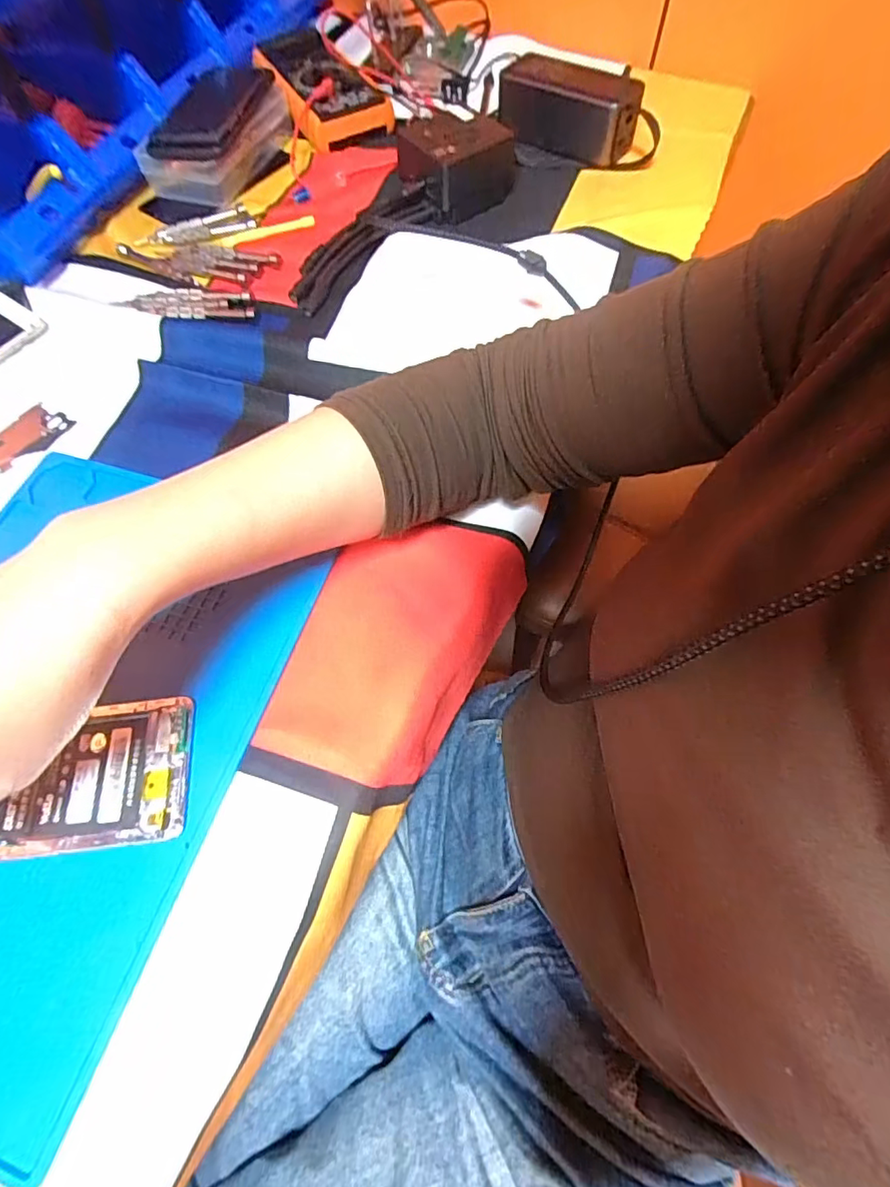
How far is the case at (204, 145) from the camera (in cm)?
49.4
